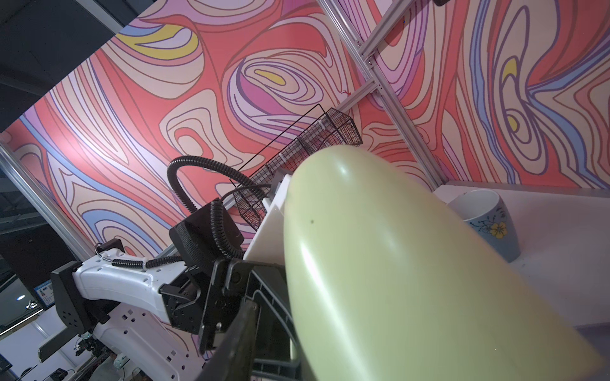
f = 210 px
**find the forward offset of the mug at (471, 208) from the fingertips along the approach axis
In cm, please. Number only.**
26.1

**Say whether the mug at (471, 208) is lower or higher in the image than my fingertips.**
higher

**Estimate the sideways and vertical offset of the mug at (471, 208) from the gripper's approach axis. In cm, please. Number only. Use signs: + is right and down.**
(32.4, 11.2)

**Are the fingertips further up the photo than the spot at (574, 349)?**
yes

